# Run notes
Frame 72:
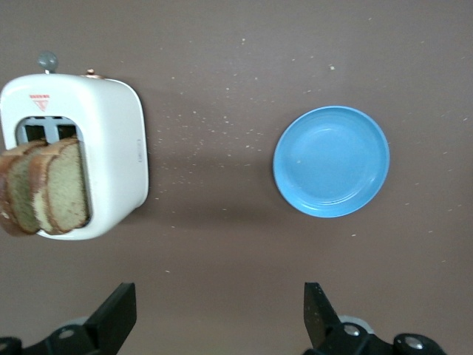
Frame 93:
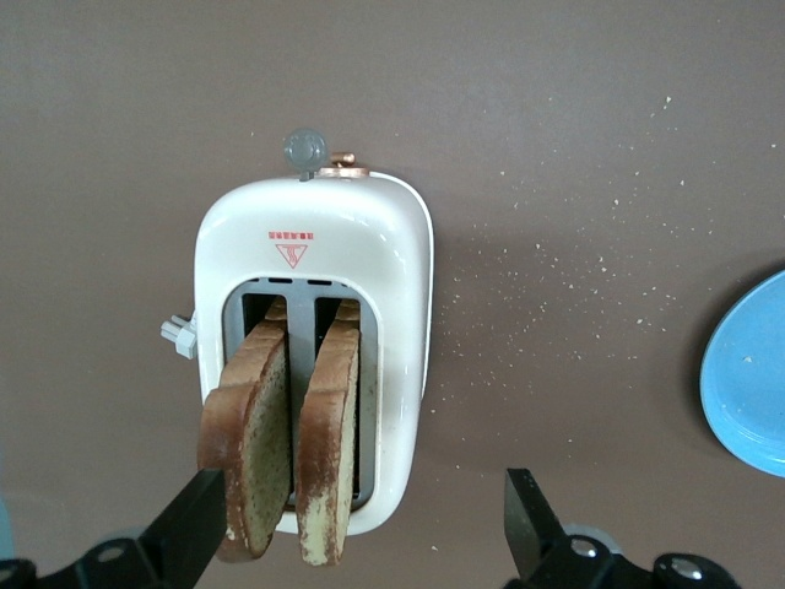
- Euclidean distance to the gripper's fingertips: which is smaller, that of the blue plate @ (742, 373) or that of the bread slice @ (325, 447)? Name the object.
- The bread slice.
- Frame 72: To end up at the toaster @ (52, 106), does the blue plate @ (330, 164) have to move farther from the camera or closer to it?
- Closer.
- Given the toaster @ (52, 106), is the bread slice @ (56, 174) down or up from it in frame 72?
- Down.
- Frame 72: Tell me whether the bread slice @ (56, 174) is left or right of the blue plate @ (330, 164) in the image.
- Left.
